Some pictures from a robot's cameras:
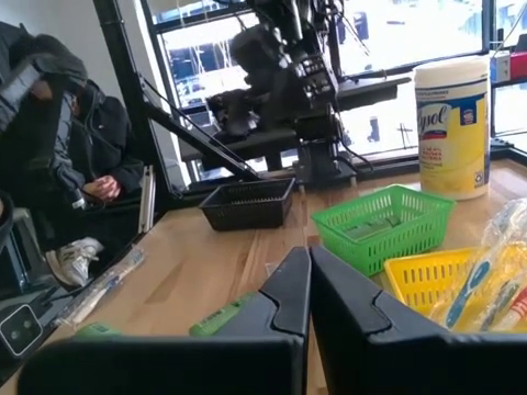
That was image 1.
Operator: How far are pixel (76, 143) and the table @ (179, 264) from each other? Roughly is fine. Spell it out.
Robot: one hundred seventeen centimetres
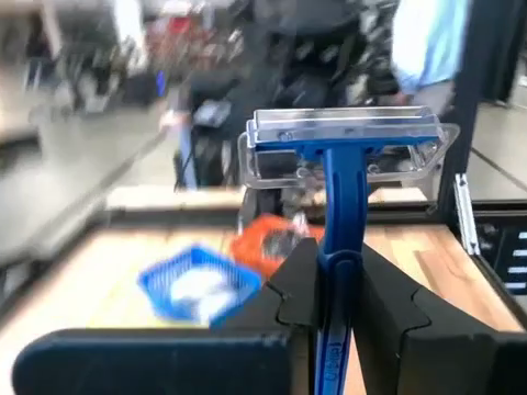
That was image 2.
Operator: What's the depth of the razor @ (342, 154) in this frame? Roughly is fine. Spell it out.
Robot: eight centimetres
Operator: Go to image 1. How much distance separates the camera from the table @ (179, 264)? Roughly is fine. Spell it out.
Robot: fifty-five centimetres
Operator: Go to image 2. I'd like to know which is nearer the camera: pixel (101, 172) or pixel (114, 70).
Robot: pixel (101, 172)
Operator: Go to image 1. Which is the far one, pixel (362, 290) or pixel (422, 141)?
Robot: pixel (422, 141)
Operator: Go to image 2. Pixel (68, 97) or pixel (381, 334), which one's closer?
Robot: pixel (381, 334)
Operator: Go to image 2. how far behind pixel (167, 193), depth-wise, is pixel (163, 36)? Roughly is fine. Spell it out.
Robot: three hundred eighty centimetres
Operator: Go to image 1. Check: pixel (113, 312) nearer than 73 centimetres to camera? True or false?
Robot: true
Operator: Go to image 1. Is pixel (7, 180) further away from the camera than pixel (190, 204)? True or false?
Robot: true
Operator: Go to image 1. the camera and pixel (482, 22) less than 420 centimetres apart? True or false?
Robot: true
